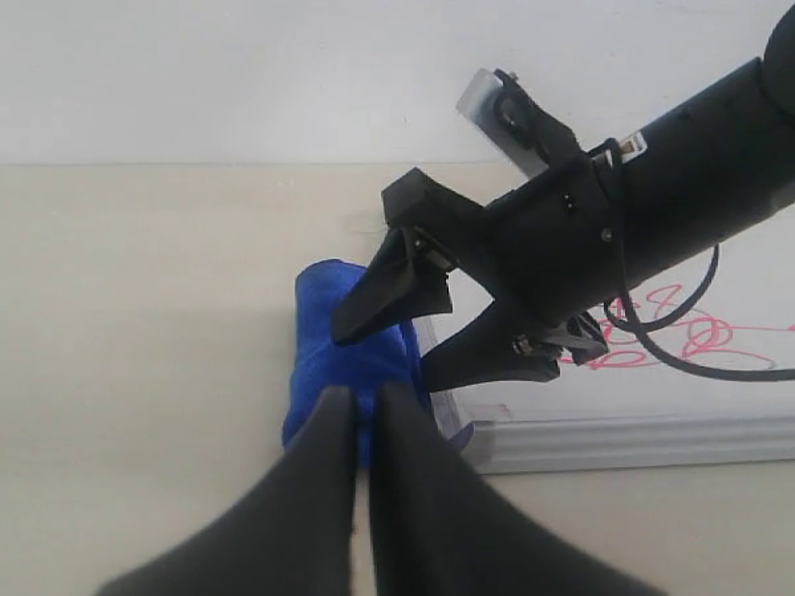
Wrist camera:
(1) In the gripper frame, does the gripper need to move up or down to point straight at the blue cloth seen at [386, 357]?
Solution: Down
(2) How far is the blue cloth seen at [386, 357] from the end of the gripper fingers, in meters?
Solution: About 0.228 meters
